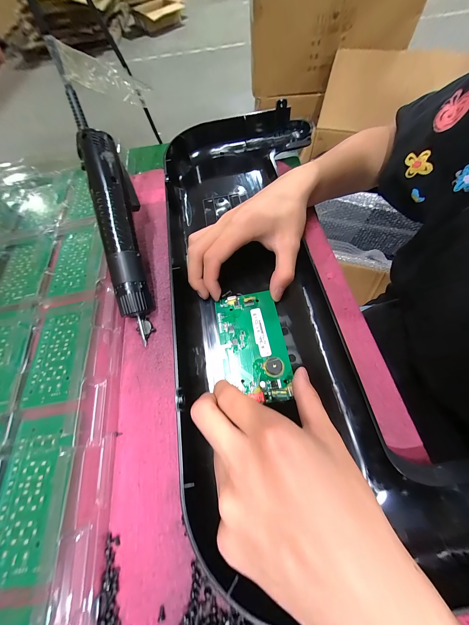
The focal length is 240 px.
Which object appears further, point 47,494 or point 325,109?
point 325,109

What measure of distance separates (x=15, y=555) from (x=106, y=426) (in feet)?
0.30

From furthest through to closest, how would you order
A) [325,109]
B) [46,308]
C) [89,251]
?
[325,109], [89,251], [46,308]

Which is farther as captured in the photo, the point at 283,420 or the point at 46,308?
the point at 46,308

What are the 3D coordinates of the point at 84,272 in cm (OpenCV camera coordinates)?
(-17.4, -4.6, 27.3)

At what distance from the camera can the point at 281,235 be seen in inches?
8.87

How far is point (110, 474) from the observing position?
19.0cm

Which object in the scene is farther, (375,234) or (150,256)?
(375,234)

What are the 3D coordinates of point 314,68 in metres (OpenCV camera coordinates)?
(0.275, -0.845, 0.813)

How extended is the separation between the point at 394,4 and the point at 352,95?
20.9cm

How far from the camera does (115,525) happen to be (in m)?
0.18

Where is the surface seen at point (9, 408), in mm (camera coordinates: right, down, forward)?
(-204, 87, 213)

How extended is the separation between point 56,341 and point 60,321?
22 millimetres

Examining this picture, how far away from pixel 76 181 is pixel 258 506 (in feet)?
1.45

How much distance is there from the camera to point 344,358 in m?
0.21

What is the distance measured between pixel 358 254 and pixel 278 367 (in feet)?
2.11

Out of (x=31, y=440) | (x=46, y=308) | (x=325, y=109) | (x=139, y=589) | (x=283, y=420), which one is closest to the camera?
(x=283, y=420)

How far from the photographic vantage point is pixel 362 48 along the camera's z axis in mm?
747

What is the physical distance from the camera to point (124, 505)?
0.18 m

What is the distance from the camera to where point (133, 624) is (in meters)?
0.15

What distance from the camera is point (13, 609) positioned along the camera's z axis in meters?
0.15

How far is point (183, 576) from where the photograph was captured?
0.16 m

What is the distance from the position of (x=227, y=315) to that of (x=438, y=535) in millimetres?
215
